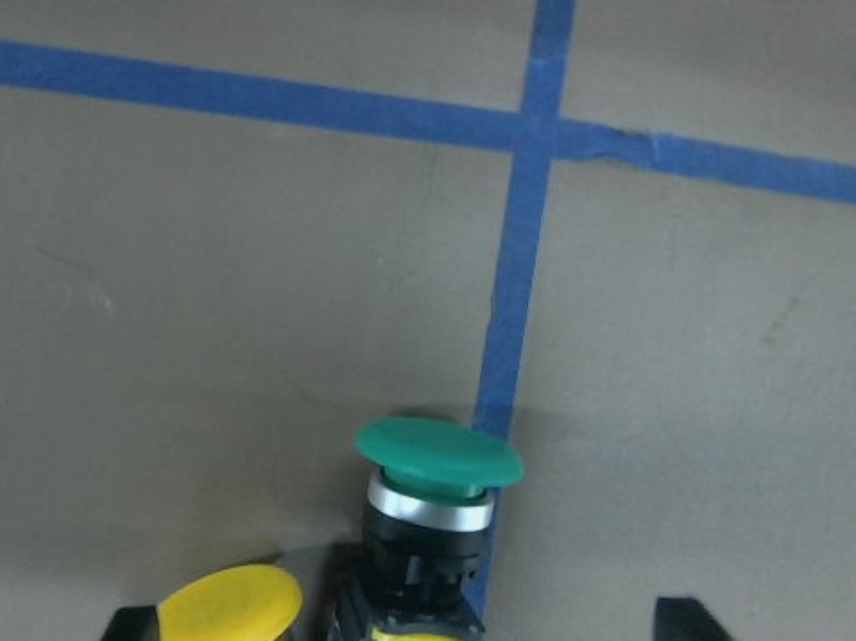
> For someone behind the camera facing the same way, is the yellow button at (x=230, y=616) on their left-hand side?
yes
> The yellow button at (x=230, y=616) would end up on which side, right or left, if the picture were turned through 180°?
right
